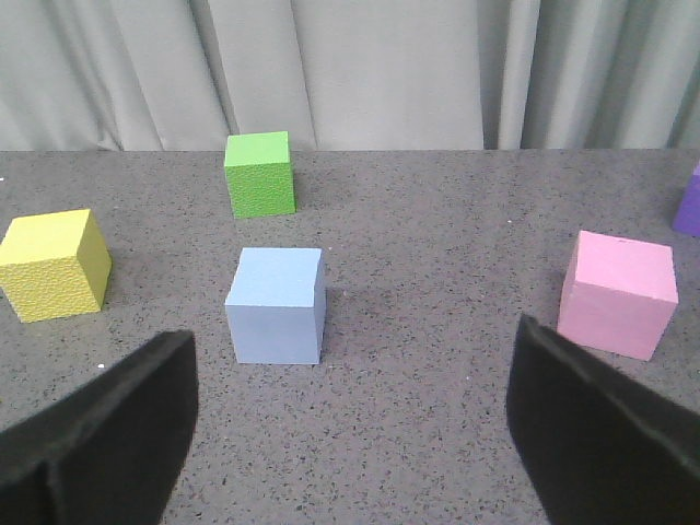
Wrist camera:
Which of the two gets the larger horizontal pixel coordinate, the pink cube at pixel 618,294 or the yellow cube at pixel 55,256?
The pink cube
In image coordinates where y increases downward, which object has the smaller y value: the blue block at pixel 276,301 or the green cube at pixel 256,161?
The green cube
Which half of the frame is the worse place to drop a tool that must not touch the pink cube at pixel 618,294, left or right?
Right
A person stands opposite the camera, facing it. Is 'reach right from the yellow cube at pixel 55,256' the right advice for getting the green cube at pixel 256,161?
No
